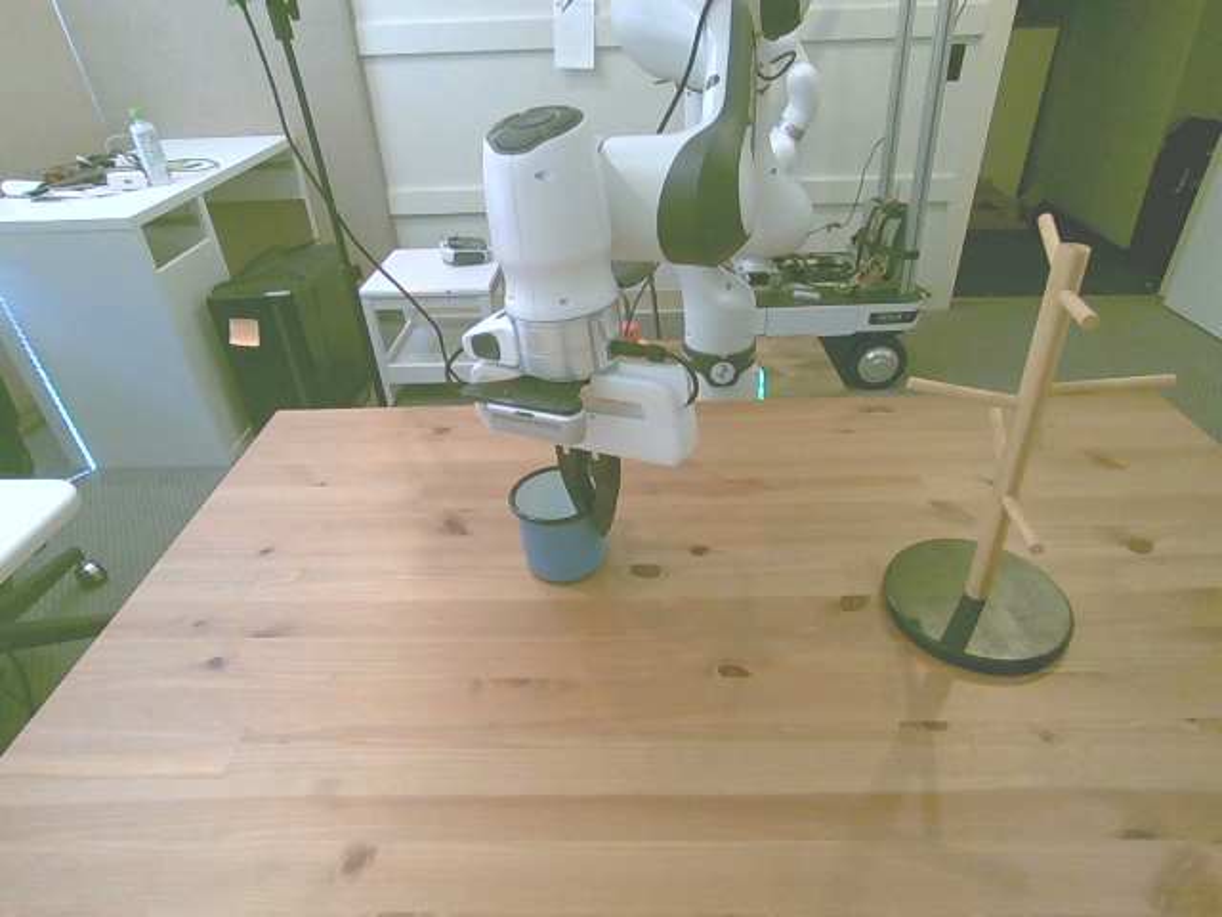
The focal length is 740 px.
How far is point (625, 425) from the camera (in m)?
0.58
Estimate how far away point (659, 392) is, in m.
0.55
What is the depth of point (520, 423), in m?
0.64
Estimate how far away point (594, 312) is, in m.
0.54
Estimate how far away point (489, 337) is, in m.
0.58
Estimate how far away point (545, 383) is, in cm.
58.4
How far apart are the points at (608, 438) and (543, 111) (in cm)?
24.4
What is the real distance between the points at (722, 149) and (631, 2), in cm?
22.0
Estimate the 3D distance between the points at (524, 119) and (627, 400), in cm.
21.0
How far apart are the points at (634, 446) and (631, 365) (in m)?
0.07
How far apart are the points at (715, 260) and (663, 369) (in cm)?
9.4
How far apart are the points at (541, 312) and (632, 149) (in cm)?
14.3
